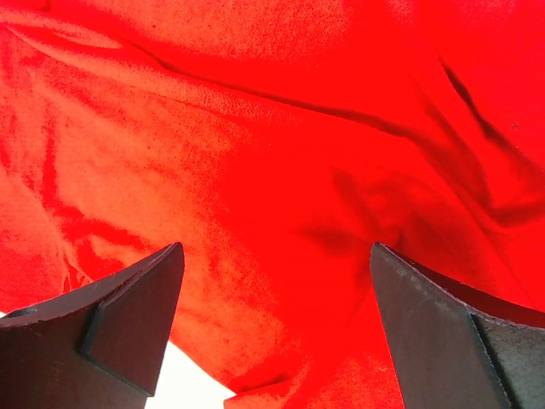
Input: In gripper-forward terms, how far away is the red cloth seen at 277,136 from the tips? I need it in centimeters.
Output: Around 4.6 centimeters forward.
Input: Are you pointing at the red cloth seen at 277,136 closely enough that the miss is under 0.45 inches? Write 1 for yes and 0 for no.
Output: 0
